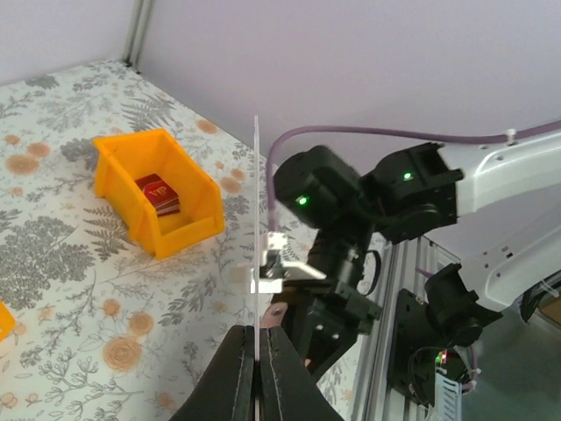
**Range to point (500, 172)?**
0.355 meters

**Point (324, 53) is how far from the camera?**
0.735 meters

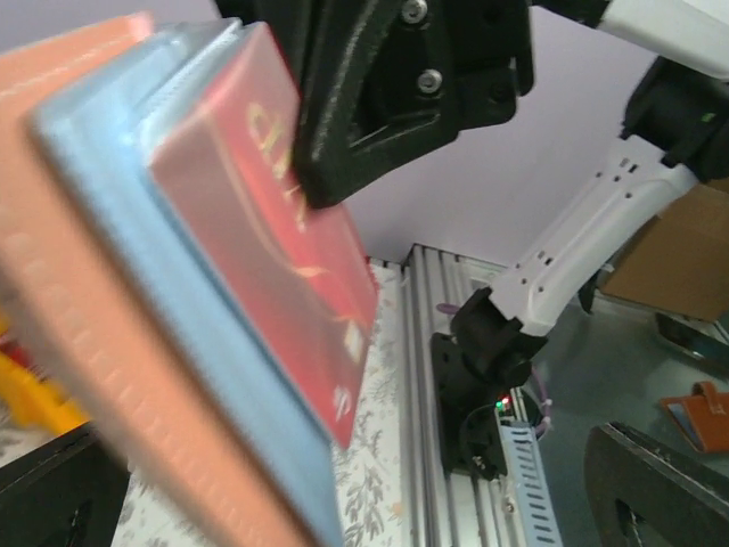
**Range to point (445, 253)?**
0.844 meters

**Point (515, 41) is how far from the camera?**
0.157 meters

